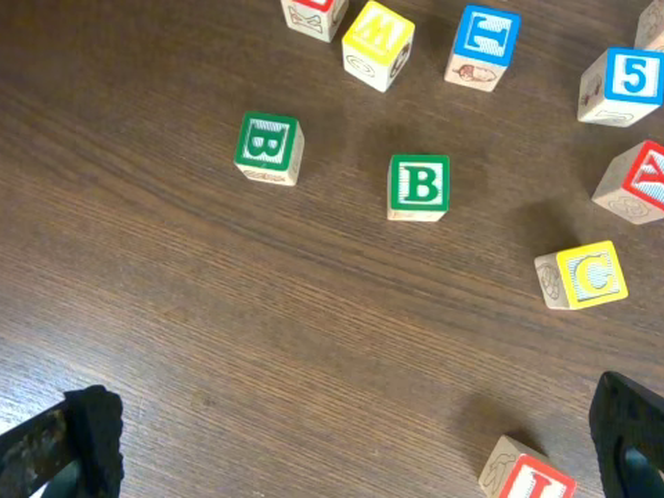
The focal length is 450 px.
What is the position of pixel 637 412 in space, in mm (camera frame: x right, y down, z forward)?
(54, 29, 78)

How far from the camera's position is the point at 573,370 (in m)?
0.244

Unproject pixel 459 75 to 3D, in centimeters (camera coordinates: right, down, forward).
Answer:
(7.5, -10.1, 25.9)

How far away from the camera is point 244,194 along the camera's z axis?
270 millimetres

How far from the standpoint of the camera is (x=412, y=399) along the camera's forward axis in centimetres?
24.9

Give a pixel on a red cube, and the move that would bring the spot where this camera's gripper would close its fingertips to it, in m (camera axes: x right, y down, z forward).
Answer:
(649,181), offset (0.161, -0.068, 0.128)

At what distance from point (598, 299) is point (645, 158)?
77 mm

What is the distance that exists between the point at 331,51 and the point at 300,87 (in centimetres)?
3.0

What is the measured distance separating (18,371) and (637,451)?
30.8 cm

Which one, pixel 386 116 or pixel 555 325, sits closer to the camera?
pixel 555 325

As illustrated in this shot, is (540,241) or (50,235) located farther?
(50,235)

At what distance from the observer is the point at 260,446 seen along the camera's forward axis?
0.252 meters

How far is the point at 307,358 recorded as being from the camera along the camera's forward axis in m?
0.256

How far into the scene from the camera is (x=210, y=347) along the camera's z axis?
0.261 metres

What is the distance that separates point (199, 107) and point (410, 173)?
0.457ft

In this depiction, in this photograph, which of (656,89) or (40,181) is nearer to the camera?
(656,89)

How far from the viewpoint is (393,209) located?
0.765ft

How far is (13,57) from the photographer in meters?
0.293
